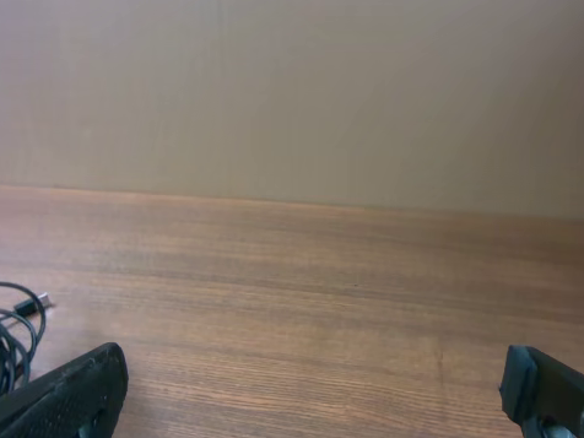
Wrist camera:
<question>what's the real distance the point at x=547, y=55 to the point at x=379, y=326
Measure in centimeters.</question>
<answer>40.9 cm</answer>
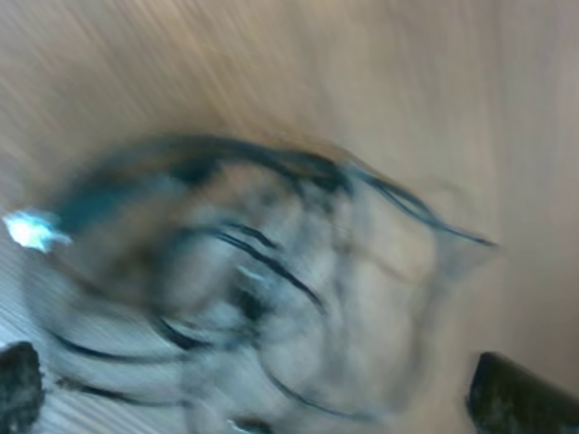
<question>what's the real distance the point at x=434, y=341 to the point at x=225, y=128
Measure in centimeters.</question>
<answer>26.3 cm</answer>
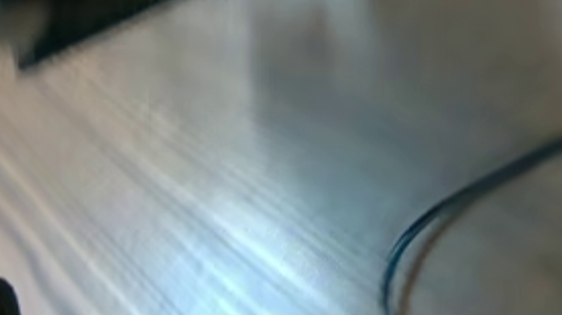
<question>what's the real distance the point at x=451, y=92 to the point at x=202, y=41
Measure in centimeters.</question>
<answer>12.2 cm</answer>
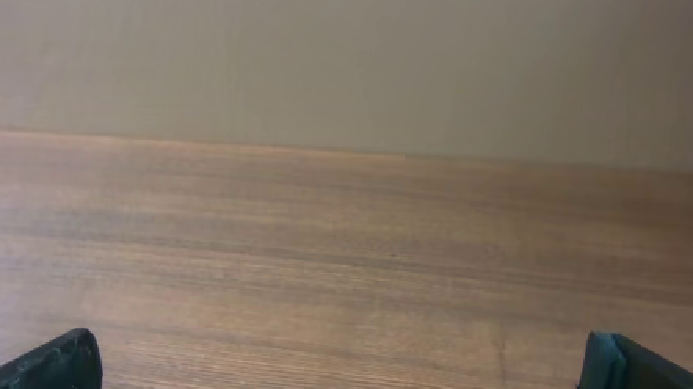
<question>what's the real distance the point at x=304, y=273 to the point at x=242, y=264
Measure in centimeters.</question>
<answer>5.4 cm</answer>
